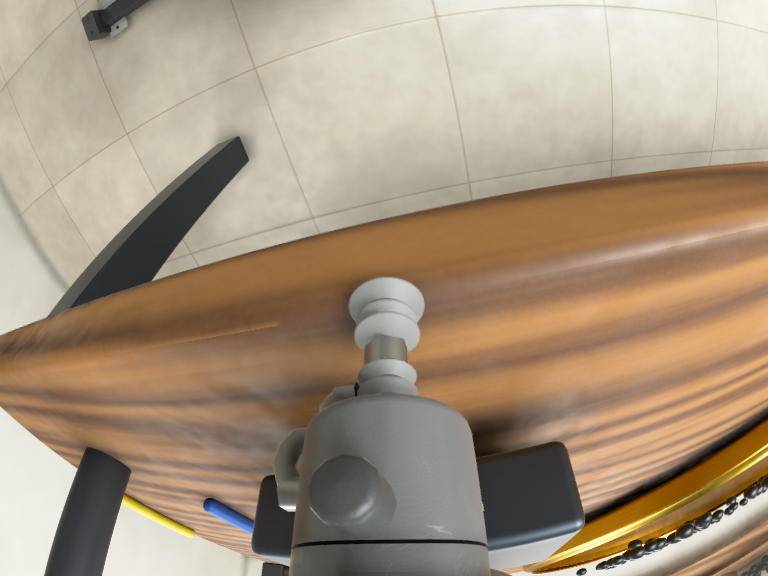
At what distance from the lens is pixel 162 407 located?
168 millimetres

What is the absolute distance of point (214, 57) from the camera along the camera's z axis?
626mm

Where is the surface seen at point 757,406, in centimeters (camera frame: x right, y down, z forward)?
(38.7, 12.3, 21.5)

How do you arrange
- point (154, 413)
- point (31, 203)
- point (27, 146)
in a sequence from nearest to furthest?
point (154, 413) → point (27, 146) → point (31, 203)

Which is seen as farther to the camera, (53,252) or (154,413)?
(53,252)

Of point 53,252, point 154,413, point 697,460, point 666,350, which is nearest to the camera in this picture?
point 666,350

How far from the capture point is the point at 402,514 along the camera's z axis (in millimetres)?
51

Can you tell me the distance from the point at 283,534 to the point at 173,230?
0.498m

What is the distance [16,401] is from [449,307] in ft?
1.272

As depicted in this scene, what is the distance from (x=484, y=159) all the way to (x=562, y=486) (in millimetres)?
795

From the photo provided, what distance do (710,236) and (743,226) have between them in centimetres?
2.4

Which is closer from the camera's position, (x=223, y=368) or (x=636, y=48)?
(x=223, y=368)

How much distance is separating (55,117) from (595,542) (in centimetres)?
148.4

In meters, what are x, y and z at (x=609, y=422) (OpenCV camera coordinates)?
(0.139, 0.083, 0.182)

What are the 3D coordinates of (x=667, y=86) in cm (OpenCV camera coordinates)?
(72.7, -51.7, 62.3)

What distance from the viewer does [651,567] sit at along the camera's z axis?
105.7 cm

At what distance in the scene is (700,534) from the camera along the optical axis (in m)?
1.047

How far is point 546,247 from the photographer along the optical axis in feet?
0.375

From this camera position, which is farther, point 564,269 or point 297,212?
point 297,212

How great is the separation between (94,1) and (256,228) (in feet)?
2.579

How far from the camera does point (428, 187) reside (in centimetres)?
84.6

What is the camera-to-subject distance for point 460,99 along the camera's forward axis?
0.707 metres

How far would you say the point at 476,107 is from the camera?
2.352ft
